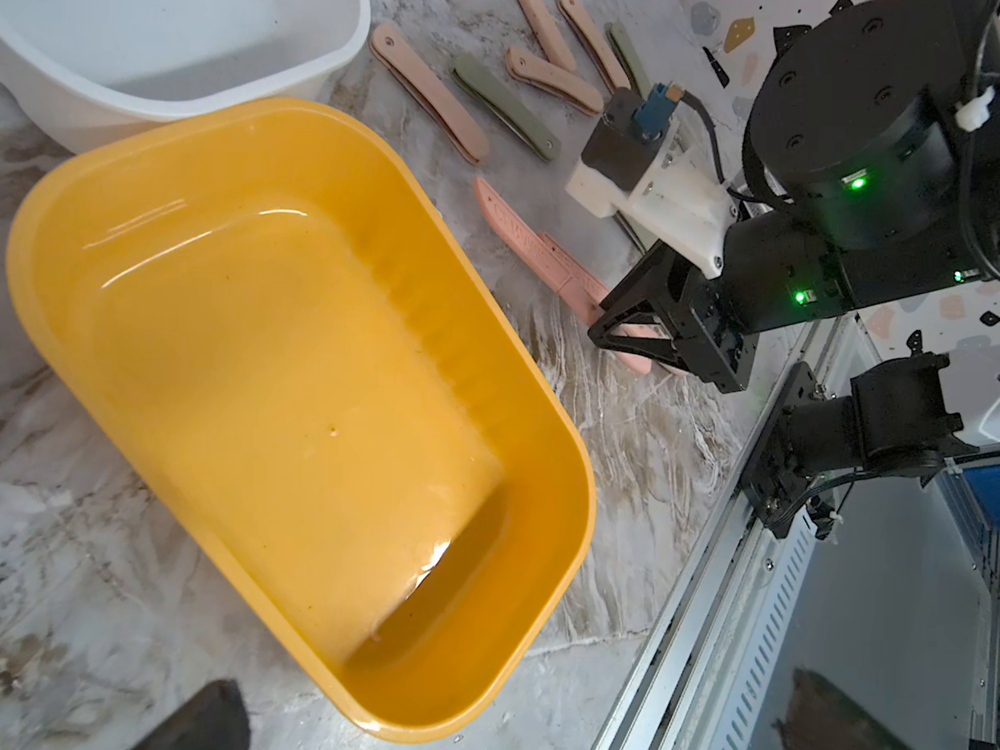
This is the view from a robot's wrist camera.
(1) Where would the yellow tray seen at <259, 311> land, bottom or top, once the image is given a quarter-turn counterclockwise?
(A) bottom
(B) top
Solution: (A) bottom
(2) Sorting the image centre and the yellow tray seen at <259, 311> by x descending, which comes first, the object or the centre?
(A) the object
(B) the centre
Solution: (B) the centre
(3) Would shoving the white tub seen at <141, 10> leftward bring it closer to the middle of the picture?
(A) yes
(B) no
Solution: (B) no
